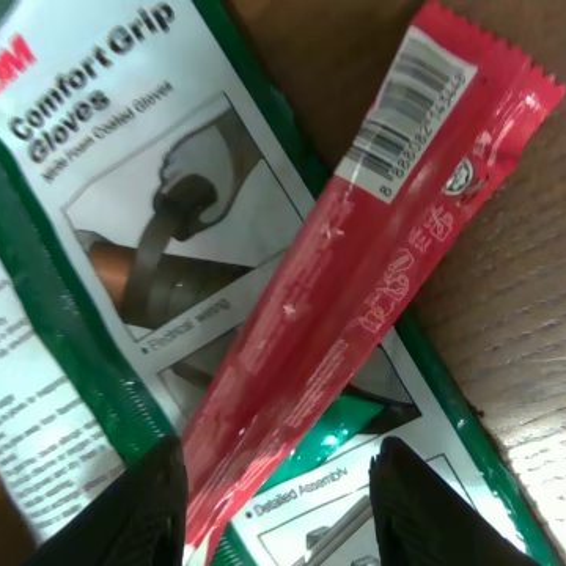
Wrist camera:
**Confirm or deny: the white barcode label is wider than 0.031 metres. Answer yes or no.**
No.

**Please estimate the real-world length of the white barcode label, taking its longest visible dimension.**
Approximately 0.029 metres.

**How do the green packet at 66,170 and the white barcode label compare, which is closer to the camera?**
The white barcode label.

